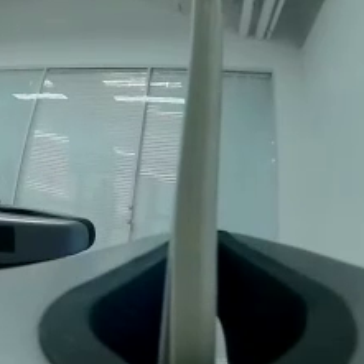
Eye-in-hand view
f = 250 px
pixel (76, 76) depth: 204 cm
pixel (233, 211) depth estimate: 181 cm
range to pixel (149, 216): 185 cm
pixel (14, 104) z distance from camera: 209 cm
